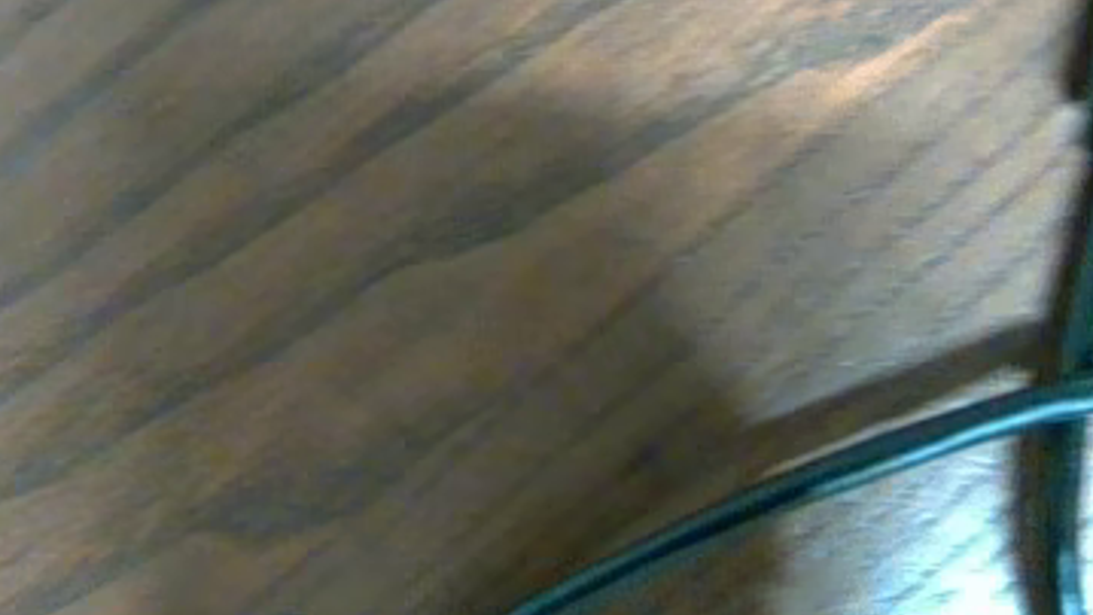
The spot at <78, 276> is 0.0 centimeters above the table.
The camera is 11.9 centimeters above the table.
